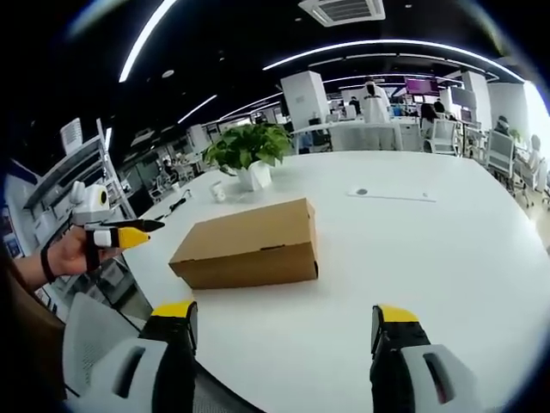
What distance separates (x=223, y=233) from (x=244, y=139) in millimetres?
468

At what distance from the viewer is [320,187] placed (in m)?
0.656

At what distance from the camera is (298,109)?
501.7 cm

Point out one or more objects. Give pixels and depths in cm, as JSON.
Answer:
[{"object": "flat paper strip", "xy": [391, 195], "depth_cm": 47.9}]

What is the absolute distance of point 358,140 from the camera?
273.3 centimetres

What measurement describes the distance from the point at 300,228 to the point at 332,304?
0.137 metres

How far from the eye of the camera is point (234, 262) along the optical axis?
301 millimetres

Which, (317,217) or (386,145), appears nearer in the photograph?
(317,217)

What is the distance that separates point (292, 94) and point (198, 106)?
3.096m

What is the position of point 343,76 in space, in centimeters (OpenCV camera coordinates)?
(211.9, -518.7, 462.0)

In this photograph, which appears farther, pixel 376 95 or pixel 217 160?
pixel 376 95

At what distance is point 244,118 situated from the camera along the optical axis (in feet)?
18.781

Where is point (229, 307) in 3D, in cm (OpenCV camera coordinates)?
(-10.3, 16.2, 30.5)

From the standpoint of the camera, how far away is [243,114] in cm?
565.8

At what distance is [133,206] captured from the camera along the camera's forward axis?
190.9 centimetres

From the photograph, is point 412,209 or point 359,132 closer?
point 412,209

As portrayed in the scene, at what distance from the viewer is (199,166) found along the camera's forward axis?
15.335 feet

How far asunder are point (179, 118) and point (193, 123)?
0.836 m
